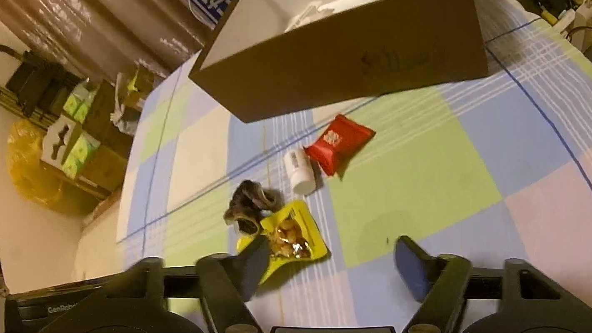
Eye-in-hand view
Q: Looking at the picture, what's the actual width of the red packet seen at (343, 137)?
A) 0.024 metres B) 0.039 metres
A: B
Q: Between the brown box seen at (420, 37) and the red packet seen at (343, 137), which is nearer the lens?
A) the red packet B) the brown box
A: B
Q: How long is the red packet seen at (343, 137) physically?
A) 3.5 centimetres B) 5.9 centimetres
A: B
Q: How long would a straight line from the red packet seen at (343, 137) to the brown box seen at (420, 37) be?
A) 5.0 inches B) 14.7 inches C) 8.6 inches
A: A
